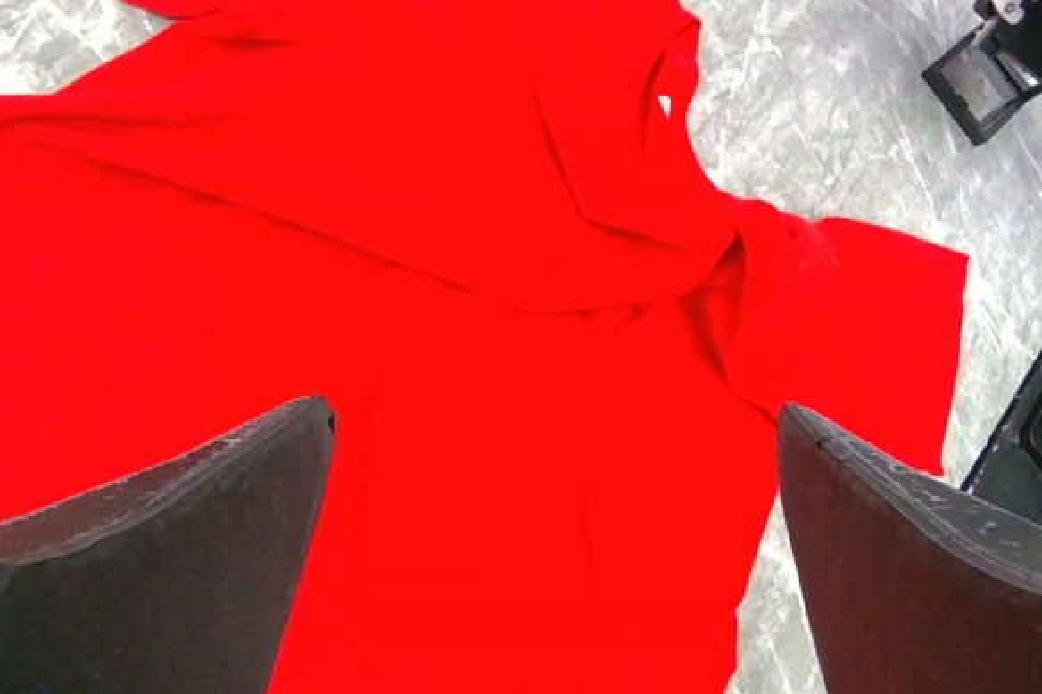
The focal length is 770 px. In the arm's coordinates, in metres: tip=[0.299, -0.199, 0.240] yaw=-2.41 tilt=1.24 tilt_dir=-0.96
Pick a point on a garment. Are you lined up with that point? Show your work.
Garment: at (366, 200)
Where the gripper would land if lowered vertically: (394, 517)
Gap right in the picture ≈ -0.029 m
Gap up in the picture ≈ 0.148 m
Picture right, in the arm's axes = (cos(yaw), sin(yaw)) = (cos(-2.41), sin(-2.41)) = (-0.744, -0.668)
Picture up, in the arm's axes = (-sin(yaw), cos(yaw)) = (0.668, -0.744)
Move = gap right · picture right + gap up · picture up = -0.029 · (-0.744, -0.668) + 0.148 · (0.668, -0.744) = (0.120, -0.091) m
Goal = tip + move = (0.299, -0.199) + (0.120, -0.091) = (0.419, -0.290) m
Length of the move = √(0.120² + (-0.091)²) = 0.151 m
Lined up (within 0.02 m)? 0.151 ≥ 0.02, so no
